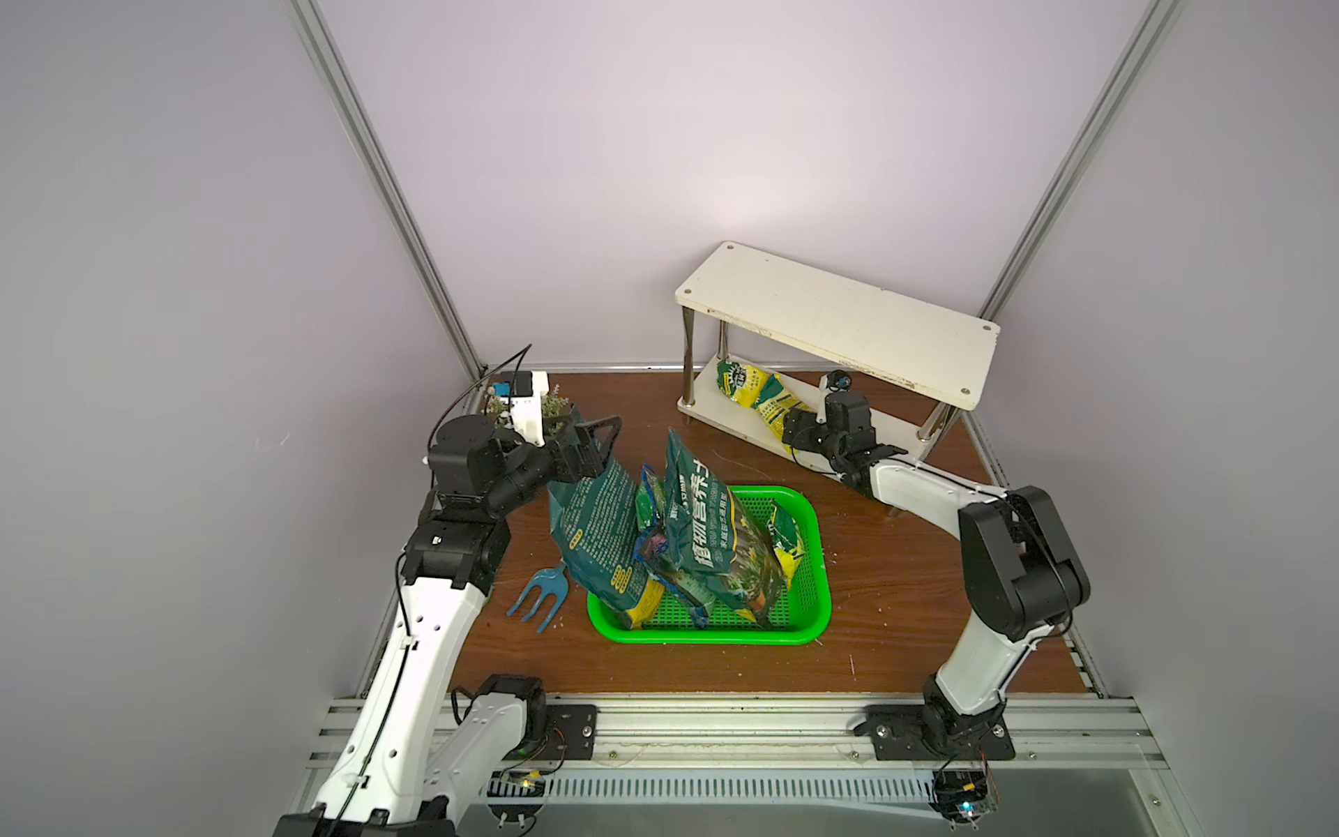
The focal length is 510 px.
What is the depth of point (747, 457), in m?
1.057
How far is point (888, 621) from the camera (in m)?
0.853
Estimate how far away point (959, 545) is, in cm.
52.1
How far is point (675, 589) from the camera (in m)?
0.742
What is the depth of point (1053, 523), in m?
0.505
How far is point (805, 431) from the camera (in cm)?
87.4
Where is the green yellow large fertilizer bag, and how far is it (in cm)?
(710, 531), 72.6 cm
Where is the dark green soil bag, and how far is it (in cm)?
(596, 526), 72.6 cm
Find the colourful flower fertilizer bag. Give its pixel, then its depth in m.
(651, 507), 0.782 m
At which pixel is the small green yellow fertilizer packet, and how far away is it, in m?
(786, 533), 0.844 m
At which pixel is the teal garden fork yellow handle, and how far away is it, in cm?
(542, 579), 88.7 cm
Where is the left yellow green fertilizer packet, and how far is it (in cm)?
(751, 386), 106.7 cm
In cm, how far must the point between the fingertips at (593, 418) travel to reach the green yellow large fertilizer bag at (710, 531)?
23.2
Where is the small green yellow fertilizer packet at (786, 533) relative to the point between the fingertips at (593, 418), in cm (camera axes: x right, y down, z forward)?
29.4, 19.3, 14.9
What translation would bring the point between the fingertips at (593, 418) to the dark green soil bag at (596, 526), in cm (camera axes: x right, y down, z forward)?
-0.2, 15.6, 3.2
